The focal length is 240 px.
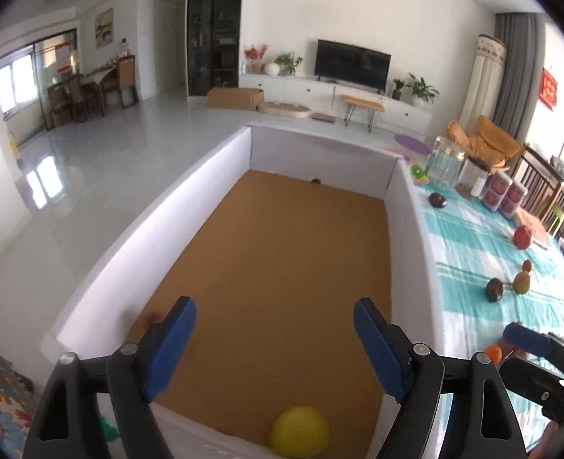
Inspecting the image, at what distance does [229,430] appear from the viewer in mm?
156

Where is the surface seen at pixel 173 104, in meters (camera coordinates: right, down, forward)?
(-1.520, -1.785, 2.810)

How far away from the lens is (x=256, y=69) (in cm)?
251.3

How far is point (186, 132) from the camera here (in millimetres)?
2055

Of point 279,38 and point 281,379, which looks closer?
point 281,379

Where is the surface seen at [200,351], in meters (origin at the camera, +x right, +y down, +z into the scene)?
(-0.083, 0.125, 0.213)

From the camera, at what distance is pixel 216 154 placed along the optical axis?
32.1 centimetres

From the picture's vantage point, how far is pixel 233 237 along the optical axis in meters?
0.335

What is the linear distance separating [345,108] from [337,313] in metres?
2.738

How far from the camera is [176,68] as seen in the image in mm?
3324

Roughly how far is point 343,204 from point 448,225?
252 mm

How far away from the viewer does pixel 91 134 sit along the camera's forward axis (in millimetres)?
2145

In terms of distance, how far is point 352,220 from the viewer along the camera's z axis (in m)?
0.389

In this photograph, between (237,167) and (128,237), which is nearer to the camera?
(128,237)

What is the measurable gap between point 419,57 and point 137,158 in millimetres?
3160

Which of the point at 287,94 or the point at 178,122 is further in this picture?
the point at 287,94

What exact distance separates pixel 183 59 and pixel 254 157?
4378mm

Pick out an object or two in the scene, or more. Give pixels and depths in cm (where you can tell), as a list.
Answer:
- yellowish fruit (521,282)
- red apple (523,236)
- big white-walled box (223,162): 34.5 cm
- yellow fruit (300,432): 14.0 cm
